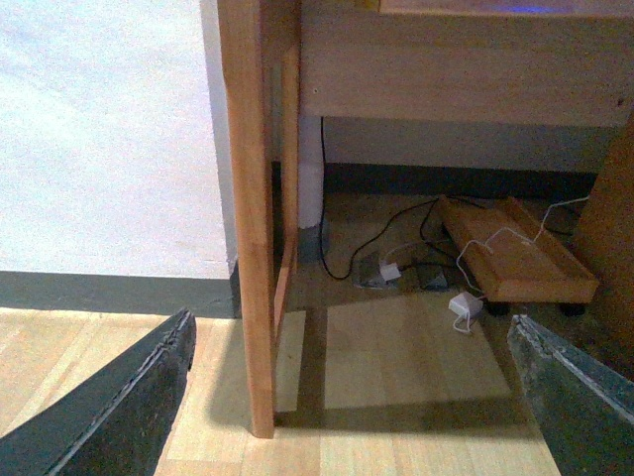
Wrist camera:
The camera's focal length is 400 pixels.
Estimate the distance from the camera to the surface at [301, 244].
Approximately 1033 millimeters
the surface at [92, 52] or the wheeled wooden stand located at [516, 263] nearer to camera
The surface at [92, 52]
Report the depth value at the surface at [84, 431].
Approximately 62 millimeters
Please tell me whether the surface at [184, 300] or the surface at [592, 415] is farther from the camera.
The surface at [184, 300]
